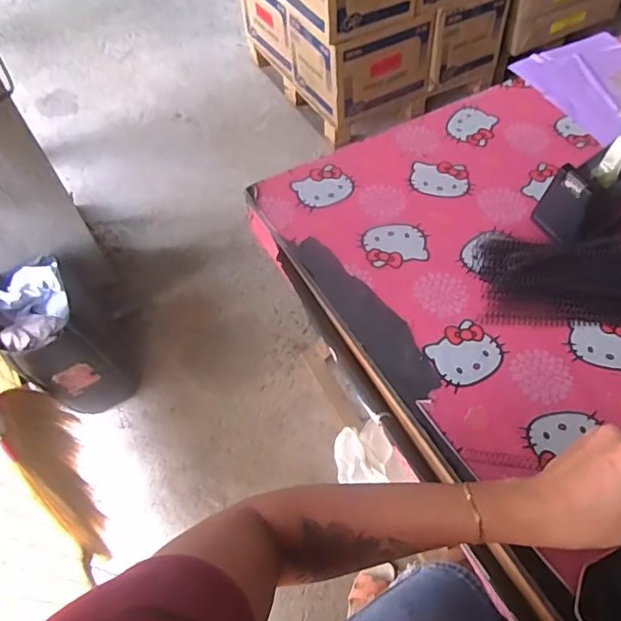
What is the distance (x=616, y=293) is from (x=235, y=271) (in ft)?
4.788

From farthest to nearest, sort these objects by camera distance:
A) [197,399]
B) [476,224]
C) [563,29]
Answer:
[563,29] → [197,399] → [476,224]

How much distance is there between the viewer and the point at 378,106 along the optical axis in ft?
7.279

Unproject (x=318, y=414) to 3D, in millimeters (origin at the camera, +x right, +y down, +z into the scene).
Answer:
(31, 314, 1553)

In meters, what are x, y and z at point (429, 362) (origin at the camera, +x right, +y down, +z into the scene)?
(0.134, 0.059, 0.580)

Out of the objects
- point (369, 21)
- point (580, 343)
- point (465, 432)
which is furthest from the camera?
point (369, 21)

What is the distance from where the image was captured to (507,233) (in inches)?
27.07

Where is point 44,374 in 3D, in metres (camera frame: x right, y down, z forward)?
(-0.660, 0.169, 1.390)

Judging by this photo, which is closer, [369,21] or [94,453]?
[94,453]

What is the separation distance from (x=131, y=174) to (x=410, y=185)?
1.812m

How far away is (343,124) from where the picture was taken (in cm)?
217.2

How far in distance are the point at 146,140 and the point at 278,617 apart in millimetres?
1818

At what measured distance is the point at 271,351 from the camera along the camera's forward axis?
1696mm

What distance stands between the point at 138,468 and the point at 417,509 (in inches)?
52.90

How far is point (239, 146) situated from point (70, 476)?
164.9cm

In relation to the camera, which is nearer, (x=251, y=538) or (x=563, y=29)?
(x=251, y=538)

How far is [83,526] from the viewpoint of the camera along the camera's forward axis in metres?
1.187

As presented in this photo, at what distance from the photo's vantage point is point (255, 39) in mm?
2596

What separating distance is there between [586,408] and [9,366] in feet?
4.323

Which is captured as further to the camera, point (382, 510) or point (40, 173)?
point (40, 173)

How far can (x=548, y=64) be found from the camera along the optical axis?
2.950ft

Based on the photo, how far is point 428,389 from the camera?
0.559 meters

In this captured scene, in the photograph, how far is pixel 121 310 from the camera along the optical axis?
70.98 inches
